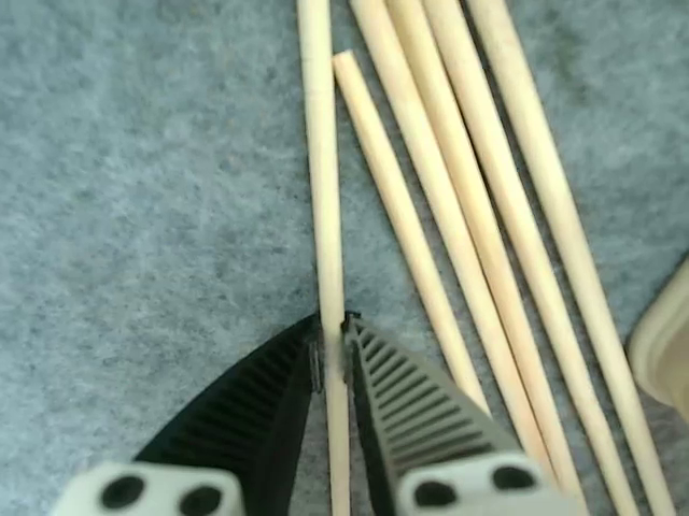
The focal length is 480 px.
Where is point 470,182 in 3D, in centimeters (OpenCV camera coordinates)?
(2.6, -1.5, 9.9)

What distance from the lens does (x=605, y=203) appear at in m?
0.102

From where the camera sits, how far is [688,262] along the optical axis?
4.18 inches

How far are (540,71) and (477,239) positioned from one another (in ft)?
0.113

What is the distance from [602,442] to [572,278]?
0.053m

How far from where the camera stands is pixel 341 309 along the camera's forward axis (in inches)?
4.53

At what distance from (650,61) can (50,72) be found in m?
0.114

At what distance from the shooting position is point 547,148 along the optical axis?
0.312 ft

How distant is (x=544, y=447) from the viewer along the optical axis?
0.133 m

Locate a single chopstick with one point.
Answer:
(322,161)

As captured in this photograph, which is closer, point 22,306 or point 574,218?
point 574,218

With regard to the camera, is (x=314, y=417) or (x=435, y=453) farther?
(x=314, y=417)

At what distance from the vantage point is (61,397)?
13.5cm

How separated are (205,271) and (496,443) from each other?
72 millimetres

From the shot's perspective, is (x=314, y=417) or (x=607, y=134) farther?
(x=314, y=417)

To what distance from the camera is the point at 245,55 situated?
0.301 feet

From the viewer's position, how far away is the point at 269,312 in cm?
11.8

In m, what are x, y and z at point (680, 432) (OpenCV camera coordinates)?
(0.091, 0.047, 0.131)
